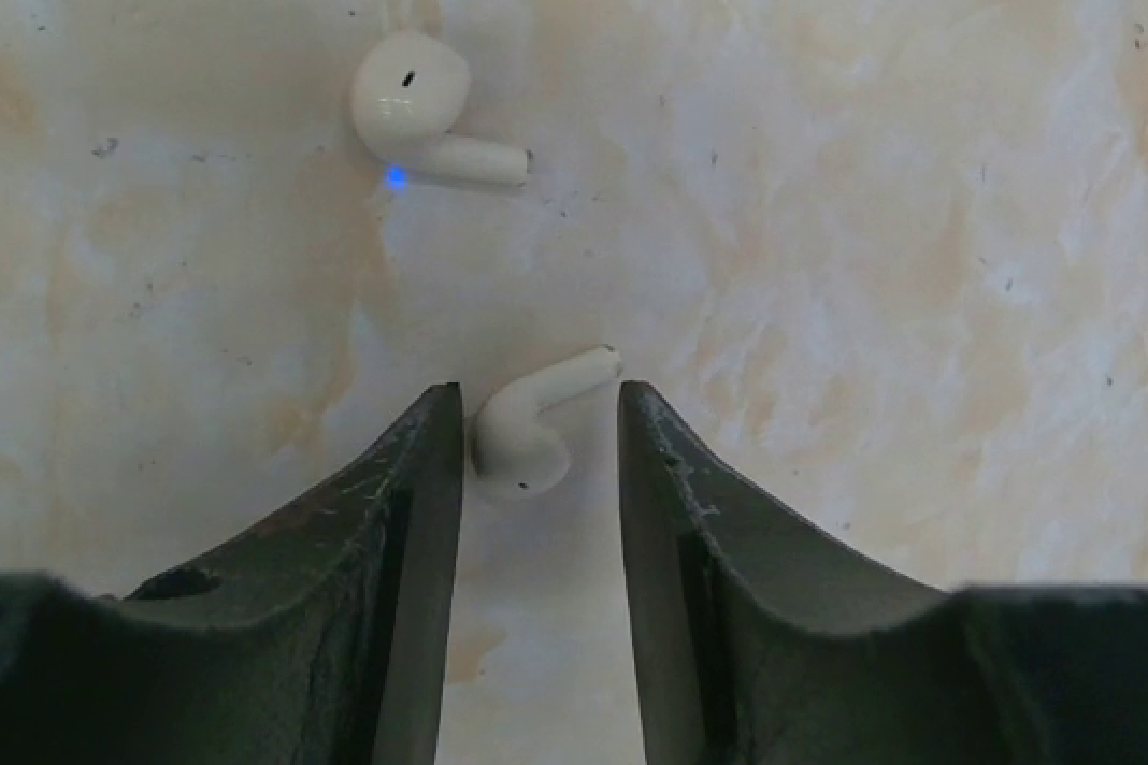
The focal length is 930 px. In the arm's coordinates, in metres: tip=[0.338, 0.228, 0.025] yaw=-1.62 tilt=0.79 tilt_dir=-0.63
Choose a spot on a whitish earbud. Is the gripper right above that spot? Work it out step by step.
Whitish earbud: at (521, 456)
Spot straight below the gripper: (513, 392)
Error right in the image: about 0.001 m
Error up in the image: about -0.012 m
Image right, in the arm's axes = (cos(yaw), sin(yaw)) = (cos(-1.62), sin(-1.62)) = (-0.049, -0.999)
Image up, in the arm's axes = (-sin(yaw), cos(yaw)) = (0.999, -0.049)
Move = error right * image right + error up * image up = 0.001 * (-0.049, -0.999) + (-0.012) * (0.999, -0.049) = (-0.012, 0.000) m
Goal = tip + move = (0.338, 0.228) + (-0.012, 0.000) = (0.326, 0.228) m
Length of the move = sqrt((-0.012)^2 + 0.000^2) = 0.012 m
Lined up (within 0.02 m)? 0.012 < 0.02, so yes
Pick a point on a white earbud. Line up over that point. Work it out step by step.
White earbud: at (407, 93)
Spot straight below the gripper: (513, 392)
Error right in the image: about -0.022 m
Error up in the image: about 0.050 m
Image right, in the arm's axes = (cos(yaw), sin(yaw)) = (cos(-1.62), sin(-1.62)) = (-0.049, -0.999)
Image up, in the arm's axes = (-sin(yaw), cos(yaw)) = (0.999, -0.049)
Move = error right * image right + error up * image up = -0.022 * (-0.049, -0.999) + 0.050 * (0.999, -0.049) = (0.051, 0.020) m
Goal = tip + move = (0.338, 0.228) + (0.051, 0.020) = (0.389, 0.248) m
Length of the move = sqrt(0.051^2 + 0.020^2) = 0.055 m
Lined up before moving (within 0.02 m)? 0.055 >= 0.02, so no
